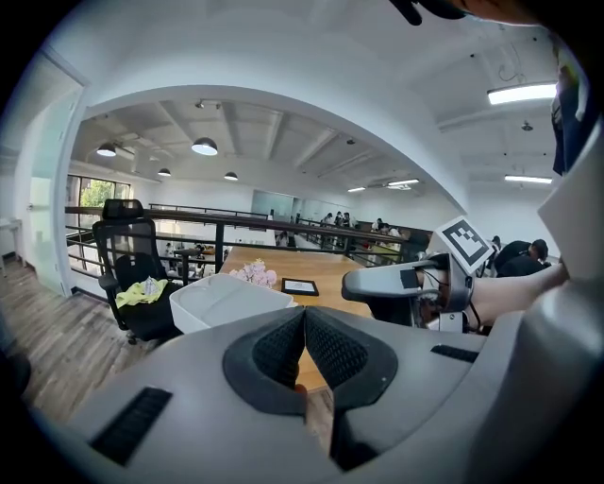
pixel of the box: [227, 302]
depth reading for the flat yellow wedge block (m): Not in view.
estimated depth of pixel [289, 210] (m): 6.6
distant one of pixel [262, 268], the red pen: No red pen in view.
